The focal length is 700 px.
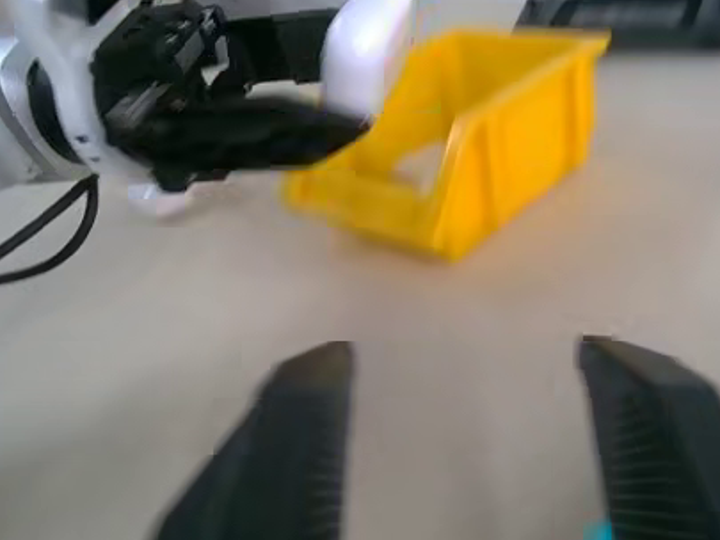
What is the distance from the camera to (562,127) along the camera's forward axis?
0.41m

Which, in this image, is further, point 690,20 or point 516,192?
point 690,20

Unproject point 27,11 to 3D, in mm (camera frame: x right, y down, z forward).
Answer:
(-110, -86, 249)

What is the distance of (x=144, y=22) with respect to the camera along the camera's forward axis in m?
0.29

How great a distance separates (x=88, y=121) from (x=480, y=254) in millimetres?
202

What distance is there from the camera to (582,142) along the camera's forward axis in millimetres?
431

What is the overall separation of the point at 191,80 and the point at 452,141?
0.13m

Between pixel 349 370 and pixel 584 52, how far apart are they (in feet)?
1.20

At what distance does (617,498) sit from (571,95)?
364 mm

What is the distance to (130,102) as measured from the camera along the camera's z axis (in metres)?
0.28

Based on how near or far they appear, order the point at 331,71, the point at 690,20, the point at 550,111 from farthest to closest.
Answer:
the point at 690,20 → the point at 550,111 → the point at 331,71

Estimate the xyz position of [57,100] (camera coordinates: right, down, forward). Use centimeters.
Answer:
(-11.2, -6.3, 27.6)

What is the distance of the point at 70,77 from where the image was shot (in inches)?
10.36

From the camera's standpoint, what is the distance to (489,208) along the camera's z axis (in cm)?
38.4

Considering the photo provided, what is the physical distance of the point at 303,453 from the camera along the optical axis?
0.226ft

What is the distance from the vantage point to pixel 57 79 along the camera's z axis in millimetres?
266

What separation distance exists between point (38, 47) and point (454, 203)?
0.19 metres

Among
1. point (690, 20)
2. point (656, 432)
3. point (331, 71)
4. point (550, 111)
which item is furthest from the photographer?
point (690, 20)

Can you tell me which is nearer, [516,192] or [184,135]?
[184,135]

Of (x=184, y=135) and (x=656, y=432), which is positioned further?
(x=184, y=135)

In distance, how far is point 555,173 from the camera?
1.393 feet

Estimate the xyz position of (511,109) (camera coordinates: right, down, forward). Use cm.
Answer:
(8.0, -8.5, 36.7)
